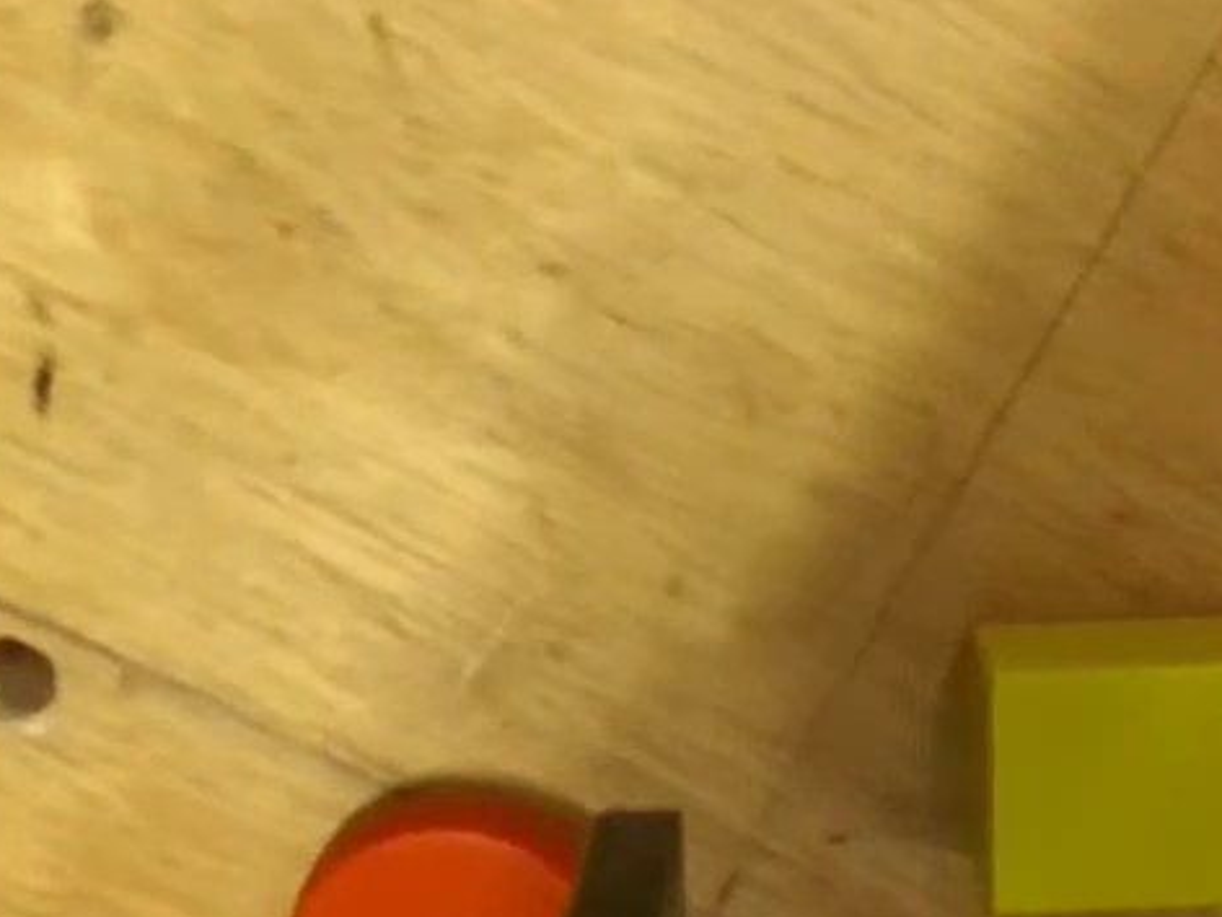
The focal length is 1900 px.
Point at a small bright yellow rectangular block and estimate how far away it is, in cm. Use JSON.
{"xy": [1137, 716], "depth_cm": 18.3}
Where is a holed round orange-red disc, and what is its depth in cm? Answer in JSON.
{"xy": [449, 871], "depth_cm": 19.4}
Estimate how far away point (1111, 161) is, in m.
0.179
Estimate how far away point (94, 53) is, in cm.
17.5
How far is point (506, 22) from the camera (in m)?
0.175
